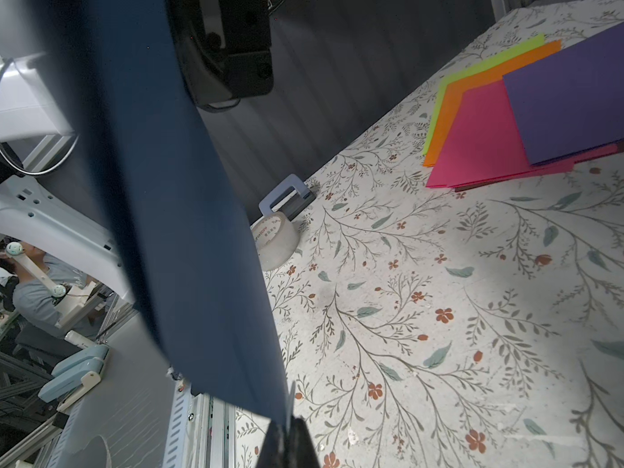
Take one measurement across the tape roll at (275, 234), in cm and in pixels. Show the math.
Physical span ≈ 9.4 cm
Edges: (270, 214), (283, 263)
Span in pixels = √((283 − 270)² + (263 − 214)²) = 51 px
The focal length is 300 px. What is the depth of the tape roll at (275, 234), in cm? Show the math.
Distance = focal length × physical span / span in pixels = 300 × 9.4 / 51 = 55.3 cm
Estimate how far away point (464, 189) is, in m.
0.372
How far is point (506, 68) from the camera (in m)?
0.466
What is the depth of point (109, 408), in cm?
60.2
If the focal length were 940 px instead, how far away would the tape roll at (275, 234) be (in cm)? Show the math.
Distance = focal length × physical span / span in pixels = 940 × 9.4 / 51 = 173.3 cm
